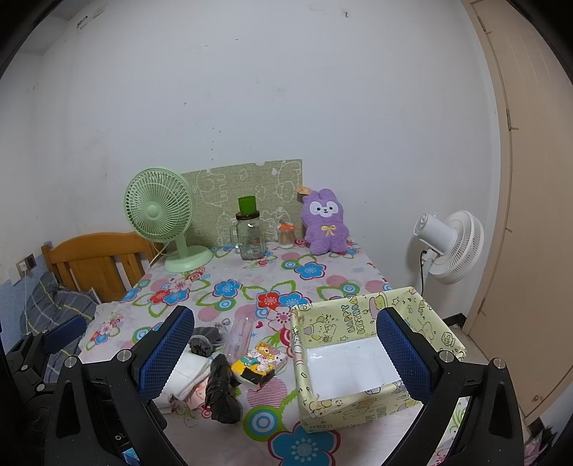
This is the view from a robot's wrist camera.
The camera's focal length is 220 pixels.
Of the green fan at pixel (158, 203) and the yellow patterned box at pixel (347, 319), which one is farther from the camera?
The green fan
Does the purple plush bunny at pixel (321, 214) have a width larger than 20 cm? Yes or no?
No
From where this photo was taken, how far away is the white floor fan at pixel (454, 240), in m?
0.610 m
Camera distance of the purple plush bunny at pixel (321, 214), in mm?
660 mm
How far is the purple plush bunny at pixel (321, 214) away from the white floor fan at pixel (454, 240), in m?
0.496 m
